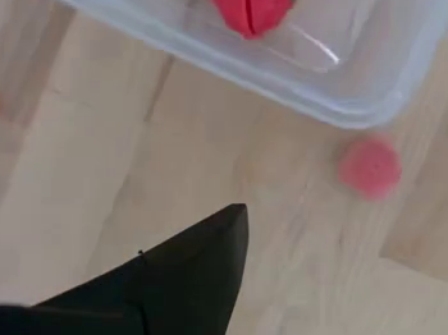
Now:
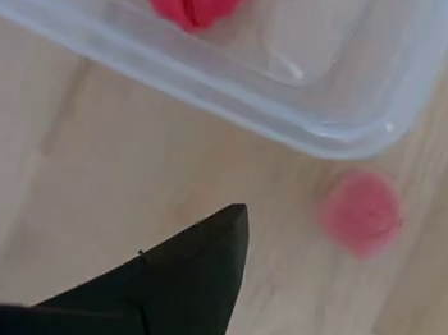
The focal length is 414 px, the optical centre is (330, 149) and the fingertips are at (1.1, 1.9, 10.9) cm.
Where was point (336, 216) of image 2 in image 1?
[351, 170]
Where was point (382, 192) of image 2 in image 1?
[386, 152]
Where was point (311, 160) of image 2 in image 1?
[333, 130]
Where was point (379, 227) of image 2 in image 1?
[384, 177]
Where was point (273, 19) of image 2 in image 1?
[305, 22]
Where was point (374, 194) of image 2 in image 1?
[380, 154]
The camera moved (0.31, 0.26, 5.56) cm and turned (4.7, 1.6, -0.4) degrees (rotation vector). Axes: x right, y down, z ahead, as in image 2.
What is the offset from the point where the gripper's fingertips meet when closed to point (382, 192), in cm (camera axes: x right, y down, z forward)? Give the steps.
Same point in image 1: (386, 152)
Lens distortion: small
Without the rotation = (386, 152) rotated by (-4.7, -1.6, 0.4) degrees = (374, 186)
Parallax in x = 374 − 382 = -8 px, too small to triangulate
Estimated depth ≈ 15.2 cm
Right of the camera = (x − centre x) × depth / focal length = (382 − 330) × 15.2 / 414 = 1.9 cm
Down from the camera = (y − centre y) × depth / focal length = (192 − 149) × 15.2 / 414 = 1.6 cm
From the fingertips = (right, down, depth) − fingertips = (1.9, 1.6, 15.2) − (1.1, 1.9, 10.9) = (0.8, -0.3, 4.3) cm
Is that point where the fingertips would close? no
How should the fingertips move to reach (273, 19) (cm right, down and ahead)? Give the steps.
Same point in image 1: (305, 22)
Lens distortion: small
Without the rotation = (305, 22) rotated by (-4.7, -1.6, 0.4) degrees = (295, 58)
Parallax in y = 58 − 19 = 39 px
Pixels from centre = 58 − 149 = -91 px
Depth = (focal length × move down − pixels from centre × move ahead) / parallax = (414 × 0.26 − (-91) × 5.56) / 39 = (107.64 − (-505.96)) / 39 = 613.6 / 39 = 15.7 cm
Right of the camera = (x − centre x) × depth / focal length = (273 − 330) × 15.7 / 414 = -2.2 cm
Down from the camera = (y − centre y) × depth / focal length = (19 − 149) × 15.7 / 414 = -4.9 cm
From the fingertips = (right, down, depth) − fingertips = (-2.2, -4.9, 15.7) − (1.1, 1.9, 10.9) = (-3.3, -6.8, 4.8) cm
Is that point where the fingertips would close? no
